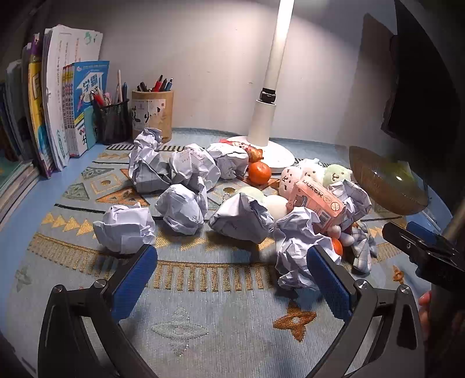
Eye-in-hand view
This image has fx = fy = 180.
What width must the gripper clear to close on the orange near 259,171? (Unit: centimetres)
4 centimetres

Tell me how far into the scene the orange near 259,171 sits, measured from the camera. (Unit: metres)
0.28 metres

